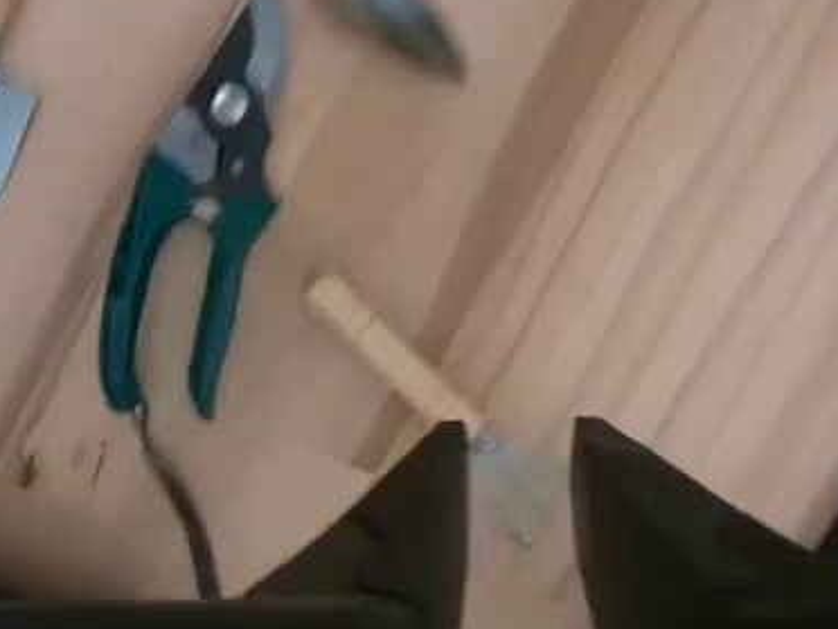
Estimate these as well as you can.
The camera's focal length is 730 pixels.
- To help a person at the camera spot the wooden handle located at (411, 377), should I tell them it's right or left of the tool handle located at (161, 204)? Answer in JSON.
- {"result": "right"}
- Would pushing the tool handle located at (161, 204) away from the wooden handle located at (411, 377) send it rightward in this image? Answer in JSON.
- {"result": "no"}
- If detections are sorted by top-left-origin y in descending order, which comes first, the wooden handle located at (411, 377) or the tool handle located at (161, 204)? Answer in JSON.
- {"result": "the wooden handle"}
